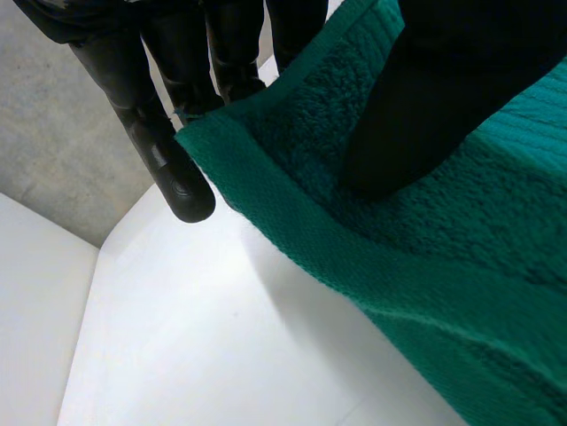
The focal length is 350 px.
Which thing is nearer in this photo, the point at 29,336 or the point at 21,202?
the point at 29,336

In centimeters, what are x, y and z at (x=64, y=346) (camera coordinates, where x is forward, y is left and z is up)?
(37.6, 24.0, -14.2)

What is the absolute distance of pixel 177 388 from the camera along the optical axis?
0.687 ft

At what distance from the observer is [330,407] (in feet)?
0.447

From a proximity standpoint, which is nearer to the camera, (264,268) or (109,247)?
(264,268)

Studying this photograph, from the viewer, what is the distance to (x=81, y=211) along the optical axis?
587 mm

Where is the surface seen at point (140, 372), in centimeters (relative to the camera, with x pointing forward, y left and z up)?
(25.2, 10.5, -11.4)

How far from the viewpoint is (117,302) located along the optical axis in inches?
14.77

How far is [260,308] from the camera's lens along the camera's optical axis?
0.662ft

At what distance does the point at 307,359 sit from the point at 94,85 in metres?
0.538

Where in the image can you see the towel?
(461, 267)

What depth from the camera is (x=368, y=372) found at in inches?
5.30

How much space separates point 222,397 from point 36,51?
0.544 metres

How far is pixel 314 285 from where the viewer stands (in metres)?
0.184

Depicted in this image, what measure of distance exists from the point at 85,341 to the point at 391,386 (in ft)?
1.185

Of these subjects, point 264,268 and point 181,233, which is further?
point 181,233

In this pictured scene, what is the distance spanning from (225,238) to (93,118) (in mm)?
393

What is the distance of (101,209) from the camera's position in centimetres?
59.7
